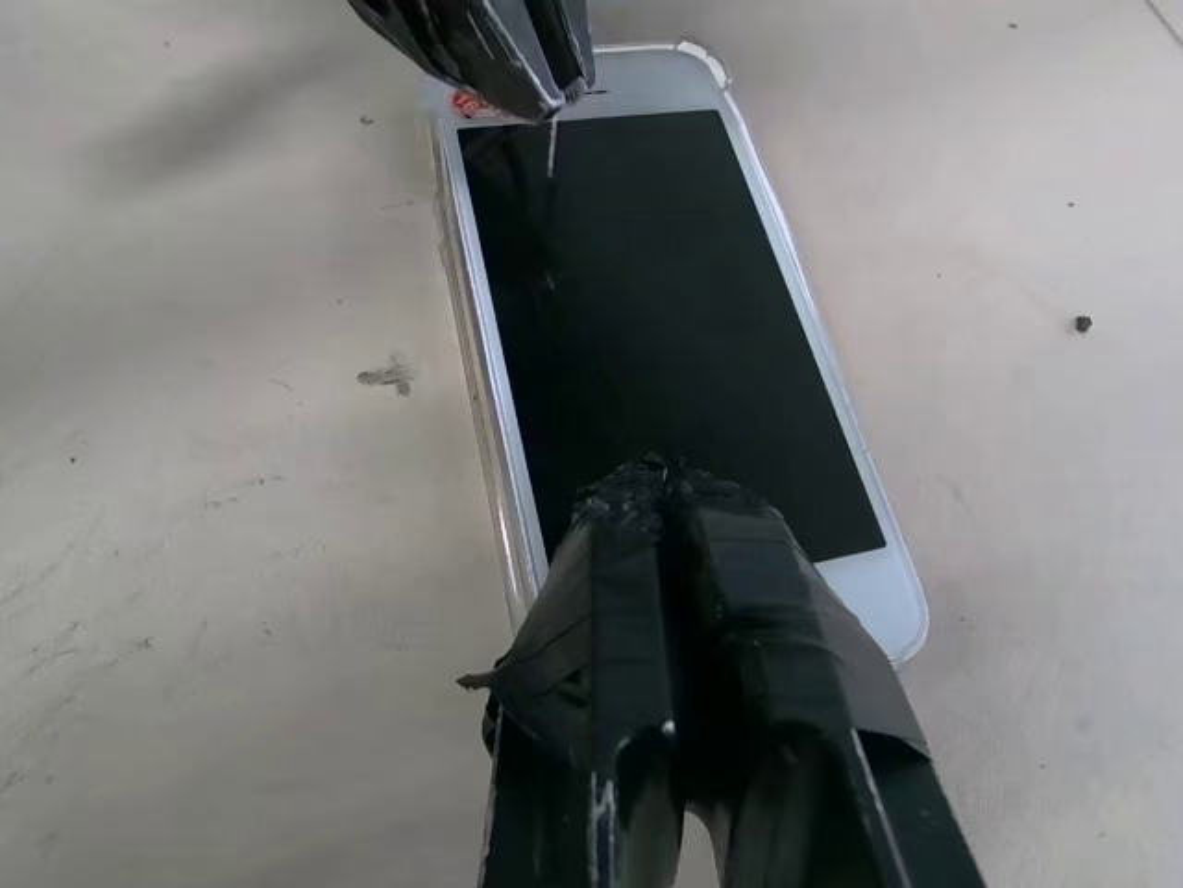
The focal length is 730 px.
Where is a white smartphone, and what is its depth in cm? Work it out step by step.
Location: (642, 221)
Edge pixels: (474, 407), (828, 340)
Size in pixels = √((828 - 474)² + (407 - 340)²) = 360 px
Physical size ≈ 6.1 cm
Distance from the camera = focal length × physical size / size in pixels = 730 × 6.1 / 360 = 12.4 cm
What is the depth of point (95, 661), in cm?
9.9
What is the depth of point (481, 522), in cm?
11.1
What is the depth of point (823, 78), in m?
0.149
